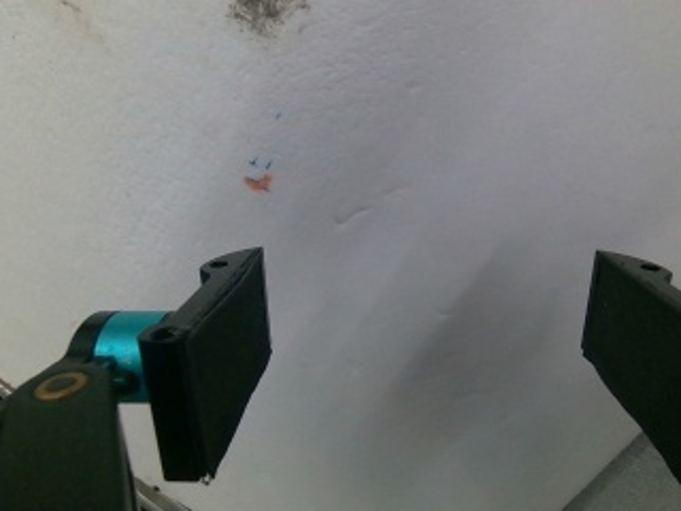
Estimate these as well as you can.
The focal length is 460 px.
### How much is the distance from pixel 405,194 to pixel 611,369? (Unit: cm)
7.5

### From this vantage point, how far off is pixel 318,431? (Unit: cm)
16.7

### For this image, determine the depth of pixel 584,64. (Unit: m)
0.119

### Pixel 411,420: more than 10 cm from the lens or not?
yes

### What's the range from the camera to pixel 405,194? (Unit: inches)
5.5

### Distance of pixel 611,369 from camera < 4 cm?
no

